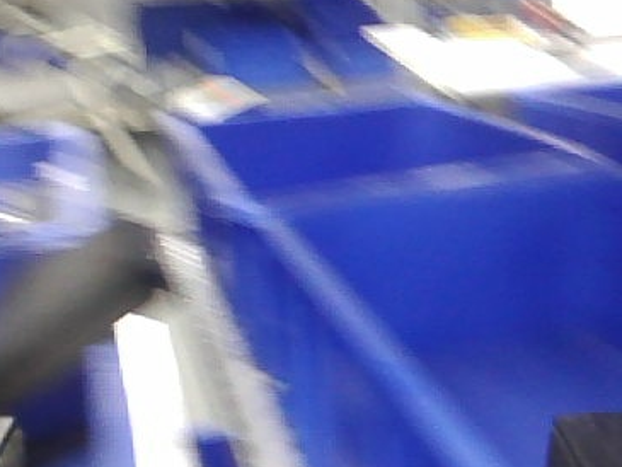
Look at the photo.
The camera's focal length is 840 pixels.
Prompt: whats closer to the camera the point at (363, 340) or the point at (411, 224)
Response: point at (363, 340)

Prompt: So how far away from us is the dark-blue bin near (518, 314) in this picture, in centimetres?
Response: 76.9

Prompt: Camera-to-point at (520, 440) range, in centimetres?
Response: 63.4

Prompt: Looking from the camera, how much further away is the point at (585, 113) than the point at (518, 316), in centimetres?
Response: 25.3

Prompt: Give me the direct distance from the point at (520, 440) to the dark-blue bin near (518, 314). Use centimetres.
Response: 16.1

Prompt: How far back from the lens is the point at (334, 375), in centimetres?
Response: 52.7

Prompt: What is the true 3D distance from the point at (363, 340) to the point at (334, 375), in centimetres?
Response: 7.8

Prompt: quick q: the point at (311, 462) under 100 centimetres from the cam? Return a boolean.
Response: true

